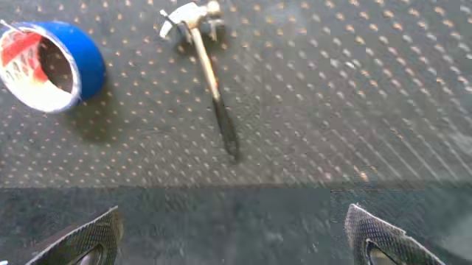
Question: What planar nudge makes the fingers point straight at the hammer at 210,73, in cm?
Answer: 3.2 to the left and 0.3 up

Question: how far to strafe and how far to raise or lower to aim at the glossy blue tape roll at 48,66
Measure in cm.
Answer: 24.6 to the left and 0.5 up

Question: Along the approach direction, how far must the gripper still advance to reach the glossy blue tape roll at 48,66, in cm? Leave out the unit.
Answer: 23.7

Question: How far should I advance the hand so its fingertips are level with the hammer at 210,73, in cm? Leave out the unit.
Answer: 20.9

